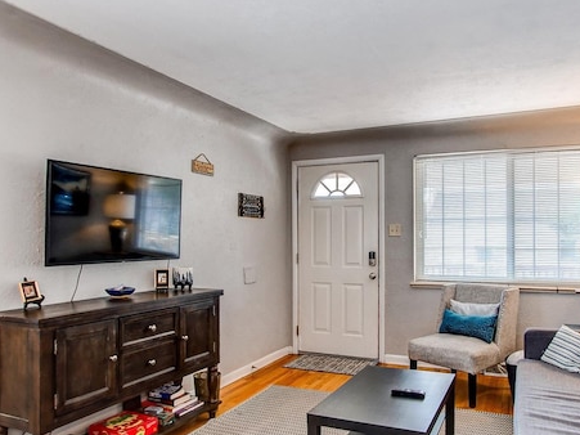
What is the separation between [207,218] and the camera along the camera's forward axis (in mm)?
3969

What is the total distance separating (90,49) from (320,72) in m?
1.31

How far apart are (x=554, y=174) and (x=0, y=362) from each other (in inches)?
166

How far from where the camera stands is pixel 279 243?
16.4 feet

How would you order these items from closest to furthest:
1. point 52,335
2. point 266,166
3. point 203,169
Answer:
point 52,335, point 203,169, point 266,166

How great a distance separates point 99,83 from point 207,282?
1.70 meters

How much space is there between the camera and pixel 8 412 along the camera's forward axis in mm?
2327

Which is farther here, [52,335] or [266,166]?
[266,166]

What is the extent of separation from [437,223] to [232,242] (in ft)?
6.47

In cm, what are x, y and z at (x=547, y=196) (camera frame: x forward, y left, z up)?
(404, -230, 19)

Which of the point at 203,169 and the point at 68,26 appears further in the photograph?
the point at 203,169

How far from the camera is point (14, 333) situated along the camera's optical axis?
2.32m

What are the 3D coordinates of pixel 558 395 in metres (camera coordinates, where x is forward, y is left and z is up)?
(2.27, -1.37, -0.91)

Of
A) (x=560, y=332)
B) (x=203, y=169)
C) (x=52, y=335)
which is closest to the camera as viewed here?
(x=52, y=335)

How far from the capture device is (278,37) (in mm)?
2407

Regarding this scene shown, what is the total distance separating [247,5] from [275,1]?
5.1 inches

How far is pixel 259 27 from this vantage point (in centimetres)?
229

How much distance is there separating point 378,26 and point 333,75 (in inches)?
28.5

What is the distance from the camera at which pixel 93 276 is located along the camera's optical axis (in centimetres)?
296

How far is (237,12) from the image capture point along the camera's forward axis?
2.14m

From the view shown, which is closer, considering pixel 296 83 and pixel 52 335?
pixel 52 335

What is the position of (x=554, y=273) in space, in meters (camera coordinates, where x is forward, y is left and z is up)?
(3.98, -2.35, -0.49)

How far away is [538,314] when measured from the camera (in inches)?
156
